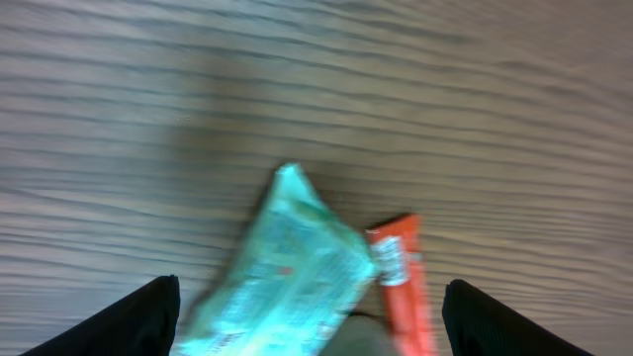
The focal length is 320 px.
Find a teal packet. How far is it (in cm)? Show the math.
Location: (282, 302)
Edges: (238, 258), (343, 319)
Size in pixels = √((343 - 238)² + (319 - 258)²) = 121 px
Physical size ≈ 7.1 cm
Depth = focal length · physical size / size in pixels = 320 · 7.1 / 121 = 18.8 cm
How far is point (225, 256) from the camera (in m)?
0.181
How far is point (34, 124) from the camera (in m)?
0.138
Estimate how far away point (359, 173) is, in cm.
18.6
